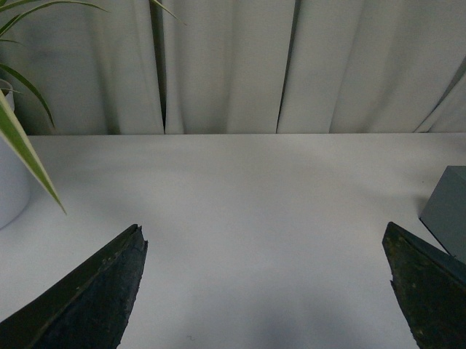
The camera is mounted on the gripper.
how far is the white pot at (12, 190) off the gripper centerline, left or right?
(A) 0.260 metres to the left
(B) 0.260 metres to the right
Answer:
(A)
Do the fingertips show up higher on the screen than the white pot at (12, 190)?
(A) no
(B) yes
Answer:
(A)
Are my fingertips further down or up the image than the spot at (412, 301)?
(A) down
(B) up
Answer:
(B)
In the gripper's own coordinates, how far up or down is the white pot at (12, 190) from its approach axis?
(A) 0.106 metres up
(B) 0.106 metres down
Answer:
(B)
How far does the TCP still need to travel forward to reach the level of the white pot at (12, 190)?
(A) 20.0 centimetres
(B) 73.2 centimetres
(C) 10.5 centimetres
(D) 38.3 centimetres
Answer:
(A)
